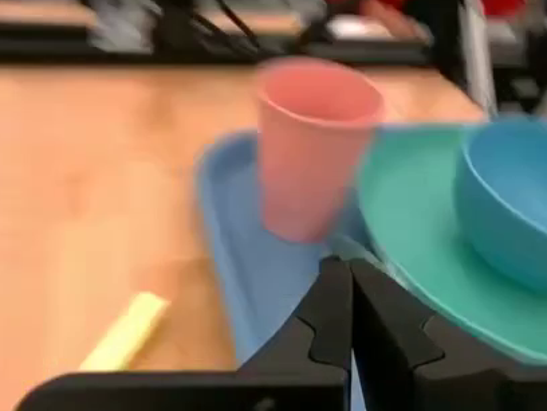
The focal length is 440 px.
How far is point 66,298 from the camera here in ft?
0.874

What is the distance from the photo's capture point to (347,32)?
65.9 centimetres

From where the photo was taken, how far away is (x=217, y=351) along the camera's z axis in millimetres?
252

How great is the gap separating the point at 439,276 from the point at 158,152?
0.255m

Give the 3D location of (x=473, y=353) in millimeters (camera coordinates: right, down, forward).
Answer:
(28, 21, 59)

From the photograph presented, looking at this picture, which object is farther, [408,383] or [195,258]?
[195,258]

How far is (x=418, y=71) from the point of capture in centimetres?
62.7

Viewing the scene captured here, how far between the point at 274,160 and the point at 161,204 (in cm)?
10.4

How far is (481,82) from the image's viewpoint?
1.830ft

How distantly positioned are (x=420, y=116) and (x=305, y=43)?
0.603ft

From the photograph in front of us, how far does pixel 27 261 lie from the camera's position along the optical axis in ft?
0.931

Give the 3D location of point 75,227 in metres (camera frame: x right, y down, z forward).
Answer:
(-0.136, 0.015, 0.311)

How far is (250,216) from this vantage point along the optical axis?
339 millimetres

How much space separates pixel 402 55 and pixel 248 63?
9.17 inches

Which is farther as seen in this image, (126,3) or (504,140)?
(126,3)

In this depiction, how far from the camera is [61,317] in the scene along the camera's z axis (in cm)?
25.7

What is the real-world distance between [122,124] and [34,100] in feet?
0.311

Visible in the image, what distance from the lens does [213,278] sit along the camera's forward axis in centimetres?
29.2

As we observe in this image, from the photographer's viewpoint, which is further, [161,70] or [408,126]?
[161,70]

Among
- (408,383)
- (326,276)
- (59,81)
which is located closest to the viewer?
(408,383)

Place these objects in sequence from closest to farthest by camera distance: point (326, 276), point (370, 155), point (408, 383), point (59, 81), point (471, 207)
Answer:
1. point (408, 383)
2. point (326, 276)
3. point (471, 207)
4. point (370, 155)
5. point (59, 81)

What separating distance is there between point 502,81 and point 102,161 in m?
0.648

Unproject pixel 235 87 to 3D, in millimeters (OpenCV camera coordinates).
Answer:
(-44, -138, 512)
